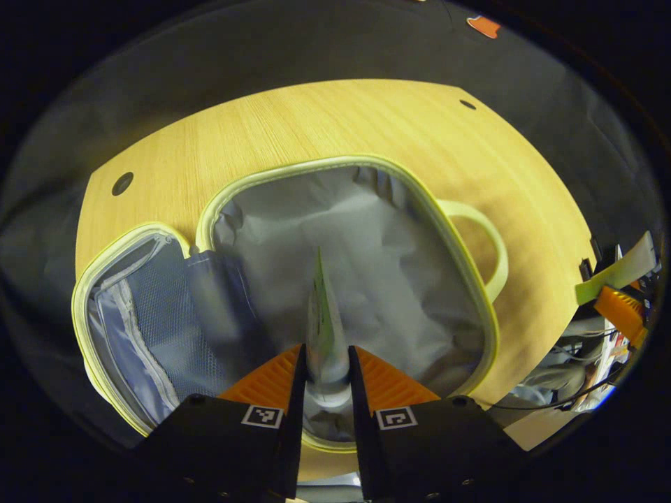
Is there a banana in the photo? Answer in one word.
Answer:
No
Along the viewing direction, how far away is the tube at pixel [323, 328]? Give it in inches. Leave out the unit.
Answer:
4.6
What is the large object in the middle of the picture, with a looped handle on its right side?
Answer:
It is an open bag with a grey lining and pale-yellow trim.
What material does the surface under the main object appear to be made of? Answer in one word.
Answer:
Wood
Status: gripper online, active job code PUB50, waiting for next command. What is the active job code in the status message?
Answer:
PUB50
